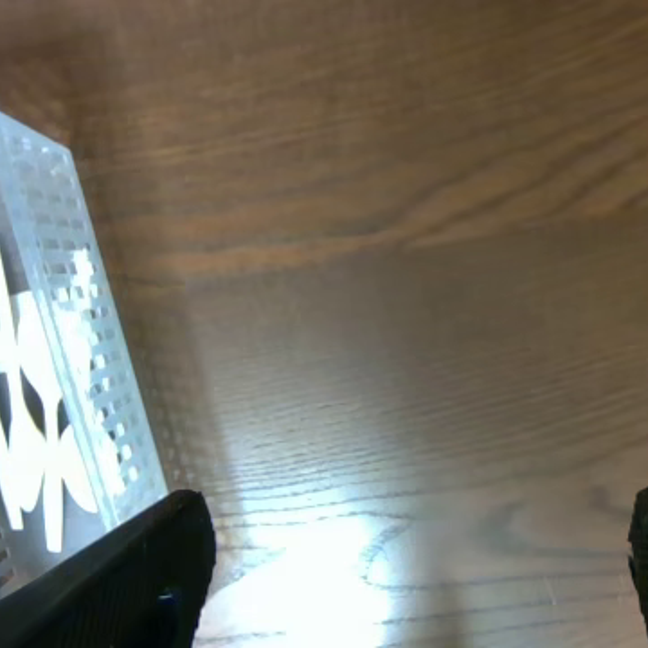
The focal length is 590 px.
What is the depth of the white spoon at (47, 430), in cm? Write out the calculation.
True span ≈ 14.9 cm
Edge pixels: (28, 294), (62, 526)
Span in pixels = √((62 - 28)² + (526 - 294)²) = 234 px
Depth = focal length × true span / span in pixels = 590 × 14.9 / 234 = 37.6 cm
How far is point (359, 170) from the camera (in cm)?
36.9
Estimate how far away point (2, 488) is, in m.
0.365
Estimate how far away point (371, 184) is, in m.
0.370
